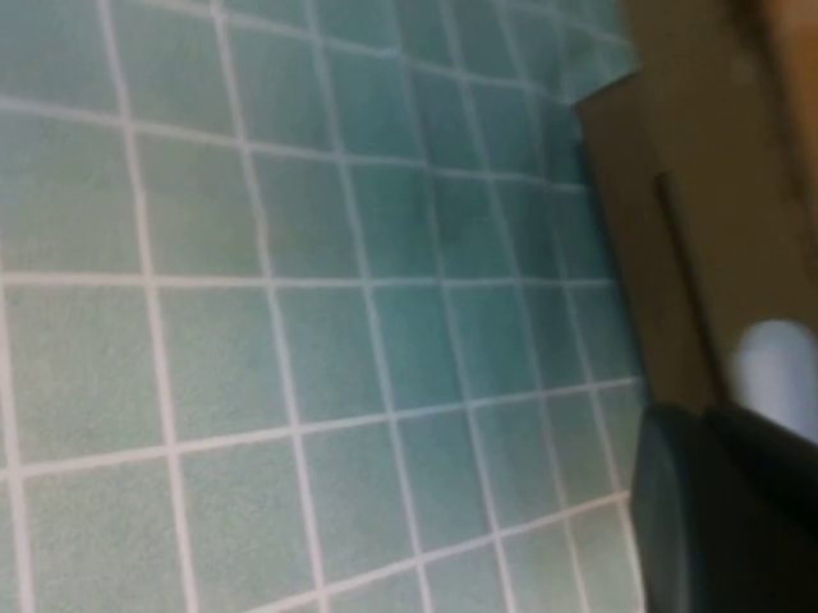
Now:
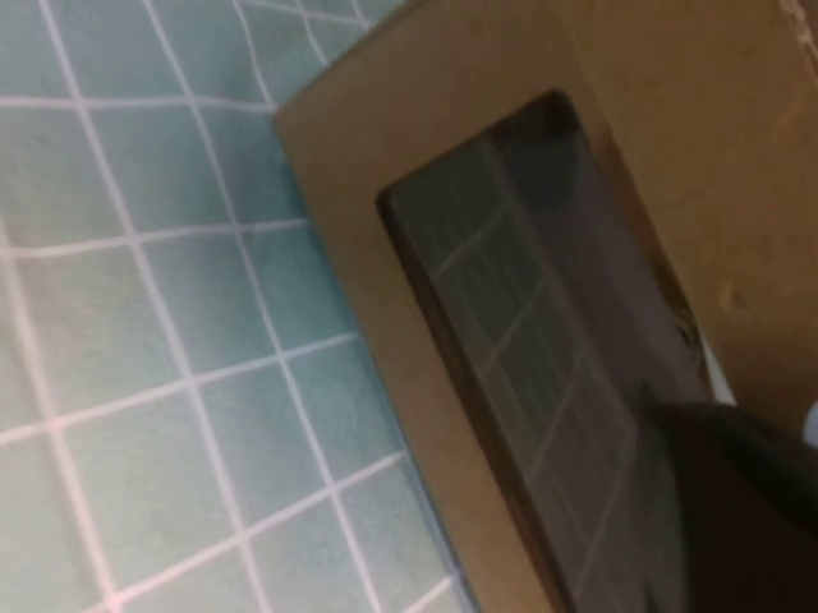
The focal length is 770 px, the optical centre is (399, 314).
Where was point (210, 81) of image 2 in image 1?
[536, 74]
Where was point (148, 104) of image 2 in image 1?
[500, 84]
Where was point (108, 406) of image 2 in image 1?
[470, 281]
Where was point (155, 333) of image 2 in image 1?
[496, 242]
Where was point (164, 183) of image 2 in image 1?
[505, 141]
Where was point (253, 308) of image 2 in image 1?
[551, 242]
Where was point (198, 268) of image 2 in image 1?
[521, 205]
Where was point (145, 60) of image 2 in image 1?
[500, 53]
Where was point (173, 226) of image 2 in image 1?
[508, 172]
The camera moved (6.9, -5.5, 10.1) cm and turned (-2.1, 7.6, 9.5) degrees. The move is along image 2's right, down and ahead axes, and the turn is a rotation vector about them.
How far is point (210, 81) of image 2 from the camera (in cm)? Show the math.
Same point in image 1: (536, 74)
Lens distortion: small
Without the rotation = (536, 74) rotated by (2.1, -7.6, -9.5) degrees = (390, 35)
Disparity in x = 390 - 210 = 180 px
Pixels from centre = 390 - 399 = -9 px
Depth = (focal length * move right - pixels from centre * move ahead) / disparity = (770 * 6.9 - (-9) * 10.1) / 180 = (5313 - (-90.9)) / 180 = 5403.9 / 180 = 30.0 cm
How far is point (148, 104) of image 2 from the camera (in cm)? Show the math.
Same point in image 1: (500, 84)
Lens distortion: small
Without the rotation = (500, 84) rotated by (2.1, -7.6, -9.5) degrees = (356, 49)
Disparity in x = 356 - 148 = 208 px
Pixels from centre = 356 - 399 = -43 px
Depth = (focal length * move right - pixels from centre * move ahead) / disparity = (770 * 6.9 - (-43) * 10.1) / 208 = (5313 - (-434.3)) / 208 = 5747.3 / 208 = 27.6 cm
